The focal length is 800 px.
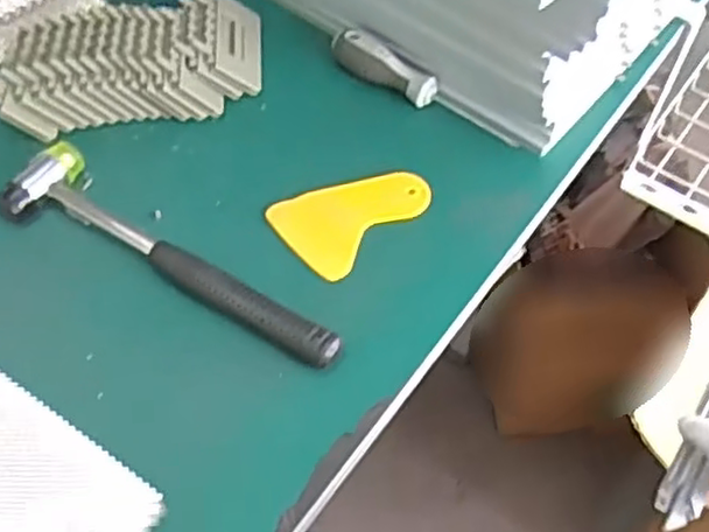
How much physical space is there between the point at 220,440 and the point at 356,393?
0.081 metres

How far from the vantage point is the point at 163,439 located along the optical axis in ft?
1.451

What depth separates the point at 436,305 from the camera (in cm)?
49.4

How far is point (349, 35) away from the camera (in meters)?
0.586

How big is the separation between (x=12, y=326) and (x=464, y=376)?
33.25 inches

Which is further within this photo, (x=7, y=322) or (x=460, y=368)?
(x=460, y=368)

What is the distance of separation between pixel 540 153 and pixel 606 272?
24.00 inches

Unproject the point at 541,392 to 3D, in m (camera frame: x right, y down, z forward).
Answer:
(0.273, 0.185, 1.168)

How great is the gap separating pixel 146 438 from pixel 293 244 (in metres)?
0.151

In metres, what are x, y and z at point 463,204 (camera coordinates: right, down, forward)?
(0.073, -0.041, 0.537)

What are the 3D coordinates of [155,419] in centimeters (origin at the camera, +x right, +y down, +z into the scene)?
(-11.1, 8.6, 45.0)

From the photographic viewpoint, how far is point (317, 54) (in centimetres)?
60.6

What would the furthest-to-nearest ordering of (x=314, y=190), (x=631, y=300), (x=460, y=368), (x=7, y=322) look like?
(x=460, y=368), (x=631, y=300), (x=314, y=190), (x=7, y=322)

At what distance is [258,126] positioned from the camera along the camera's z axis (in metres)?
0.576

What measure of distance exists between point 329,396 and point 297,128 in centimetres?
20.8

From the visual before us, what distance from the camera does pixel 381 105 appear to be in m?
0.584

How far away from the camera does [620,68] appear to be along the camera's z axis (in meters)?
0.592

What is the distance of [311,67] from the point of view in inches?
23.69

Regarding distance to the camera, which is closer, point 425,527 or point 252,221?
point 252,221

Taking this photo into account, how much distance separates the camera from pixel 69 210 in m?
0.523

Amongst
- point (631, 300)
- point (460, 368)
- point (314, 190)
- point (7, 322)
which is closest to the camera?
point (7, 322)

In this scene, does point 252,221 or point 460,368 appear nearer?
point 252,221

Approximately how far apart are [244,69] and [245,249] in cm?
15.4
